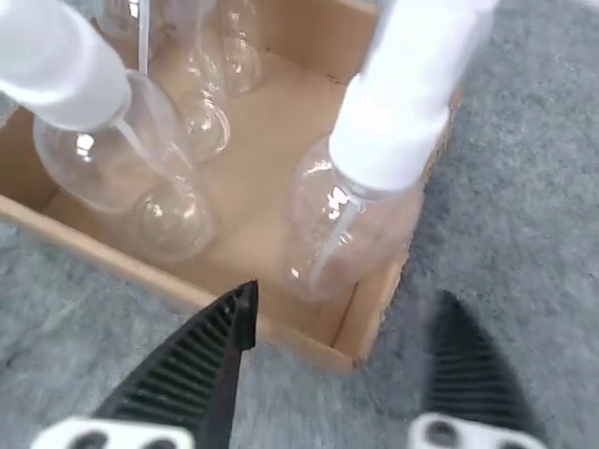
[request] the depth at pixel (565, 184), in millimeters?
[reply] 244 mm
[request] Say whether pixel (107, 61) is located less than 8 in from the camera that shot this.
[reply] Yes
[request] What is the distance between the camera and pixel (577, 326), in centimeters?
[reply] 21.3 cm
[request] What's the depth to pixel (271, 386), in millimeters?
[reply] 194 mm
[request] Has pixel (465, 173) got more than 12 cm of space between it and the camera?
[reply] Yes
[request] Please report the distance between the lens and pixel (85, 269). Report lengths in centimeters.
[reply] 20.1 cm
